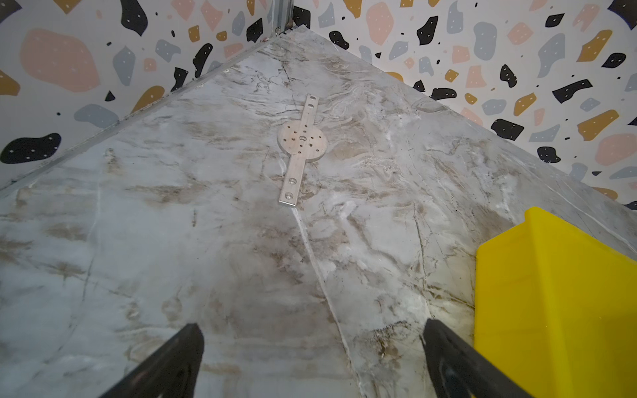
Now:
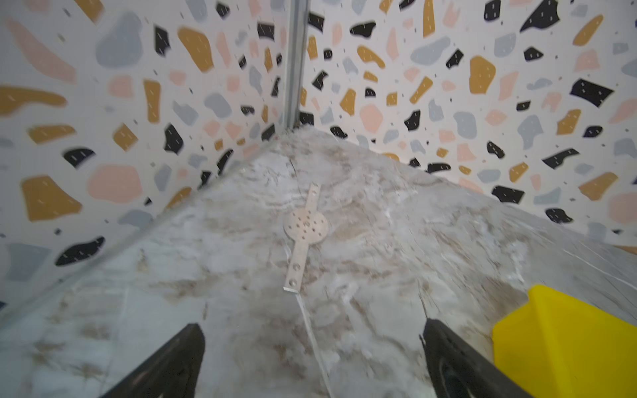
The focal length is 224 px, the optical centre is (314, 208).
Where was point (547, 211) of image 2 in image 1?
[539, 149]
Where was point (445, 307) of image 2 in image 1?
[436, 228]
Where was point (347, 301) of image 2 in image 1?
[344, 217]
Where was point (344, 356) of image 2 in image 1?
[340, 265]
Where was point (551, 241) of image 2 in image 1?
[538, 177]
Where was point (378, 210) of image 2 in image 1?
[379, 132]
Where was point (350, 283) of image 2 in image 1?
[347, 201]
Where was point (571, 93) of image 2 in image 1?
[610, 7]
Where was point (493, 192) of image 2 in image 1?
[492, 126]
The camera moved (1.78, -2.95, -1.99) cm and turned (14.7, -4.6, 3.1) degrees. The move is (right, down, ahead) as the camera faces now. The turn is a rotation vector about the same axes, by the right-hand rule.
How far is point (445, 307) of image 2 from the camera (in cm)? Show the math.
Same point in image 1: (436, 228)
Lens distortion: small, but non-square pixels can throw off triangulation
Depth by eye: about 27.5 cm
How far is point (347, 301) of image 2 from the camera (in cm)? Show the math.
Same point in image 1: (344, 217)
Lens distortion: small, but non-square pixels can throw off triangulation
Depth by eye: about 26.0 cm
